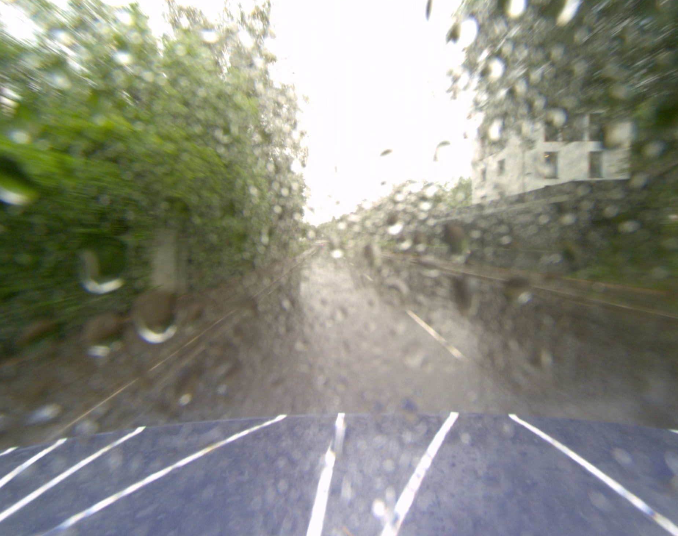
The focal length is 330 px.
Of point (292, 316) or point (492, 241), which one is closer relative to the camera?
point (292, 316)

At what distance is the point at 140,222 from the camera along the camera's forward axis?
675 centimetres

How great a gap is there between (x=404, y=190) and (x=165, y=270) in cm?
4004

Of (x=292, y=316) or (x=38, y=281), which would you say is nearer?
(x=38, y=281)

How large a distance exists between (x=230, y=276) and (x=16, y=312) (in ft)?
27.6

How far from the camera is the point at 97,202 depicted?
5.43 meters

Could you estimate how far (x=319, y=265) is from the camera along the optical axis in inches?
88.5

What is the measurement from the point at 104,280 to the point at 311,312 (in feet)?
13.7

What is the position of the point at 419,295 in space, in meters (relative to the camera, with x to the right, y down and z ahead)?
(2.35, 0.78, 9.79)

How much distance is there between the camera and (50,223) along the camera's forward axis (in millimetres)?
4457

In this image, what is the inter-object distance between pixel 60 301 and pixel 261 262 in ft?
39.2

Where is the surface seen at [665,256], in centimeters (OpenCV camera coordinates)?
(919, -34, 931)

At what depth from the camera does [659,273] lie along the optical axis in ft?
26.8

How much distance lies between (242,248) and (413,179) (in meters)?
37.8

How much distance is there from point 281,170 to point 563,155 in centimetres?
2293

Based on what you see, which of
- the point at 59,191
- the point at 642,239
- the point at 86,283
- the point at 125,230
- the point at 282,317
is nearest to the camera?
the point at 59,191

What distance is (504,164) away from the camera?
29913mm

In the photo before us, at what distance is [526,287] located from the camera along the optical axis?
969 cm

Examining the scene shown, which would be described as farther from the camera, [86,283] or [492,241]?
[492,241]

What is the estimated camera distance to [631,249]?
905cm

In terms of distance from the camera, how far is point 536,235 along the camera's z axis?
40.5ft

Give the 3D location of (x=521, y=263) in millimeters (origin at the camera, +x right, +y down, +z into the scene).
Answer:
(6965, -185, 12700)

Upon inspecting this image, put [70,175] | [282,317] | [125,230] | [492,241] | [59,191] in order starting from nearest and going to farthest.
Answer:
[59,191] → [70,175] → [125,230] → [282,317] → [492,241]
